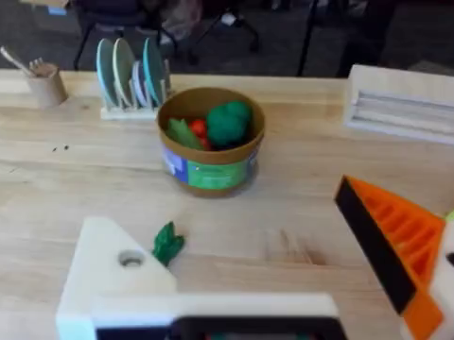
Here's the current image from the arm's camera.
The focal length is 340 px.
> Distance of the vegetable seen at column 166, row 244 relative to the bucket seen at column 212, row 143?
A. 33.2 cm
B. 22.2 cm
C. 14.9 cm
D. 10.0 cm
C
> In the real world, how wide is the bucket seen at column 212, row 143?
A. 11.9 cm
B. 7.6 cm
A
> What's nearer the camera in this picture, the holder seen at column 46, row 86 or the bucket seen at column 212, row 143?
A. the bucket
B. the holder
A
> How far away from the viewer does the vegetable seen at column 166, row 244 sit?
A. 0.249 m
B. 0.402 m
B
